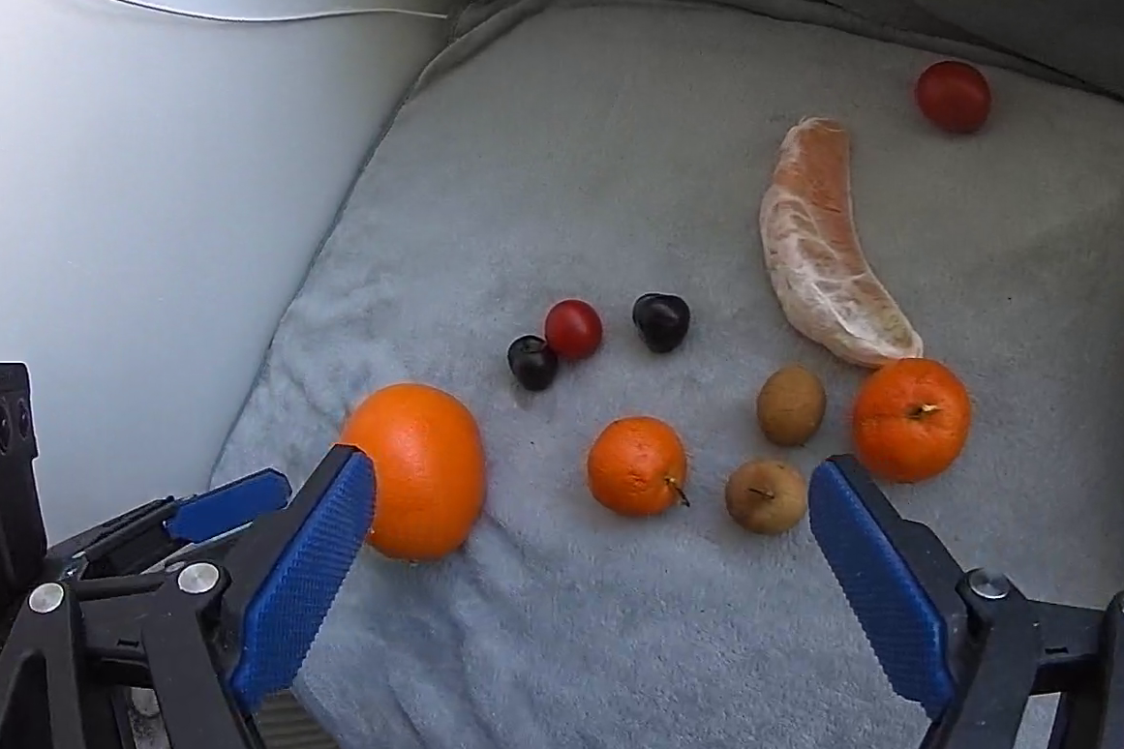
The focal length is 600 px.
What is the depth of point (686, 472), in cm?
21.6
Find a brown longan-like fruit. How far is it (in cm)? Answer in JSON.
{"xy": [765, 497], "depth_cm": 17.8}
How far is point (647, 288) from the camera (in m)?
0.256
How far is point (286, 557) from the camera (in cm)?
7.4
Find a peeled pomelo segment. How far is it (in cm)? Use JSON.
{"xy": [826, 255], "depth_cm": 20.4}
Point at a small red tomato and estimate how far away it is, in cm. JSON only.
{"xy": [574, 328], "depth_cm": 24.6}
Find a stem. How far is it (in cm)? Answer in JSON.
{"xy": [679, 491], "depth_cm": 19.8}
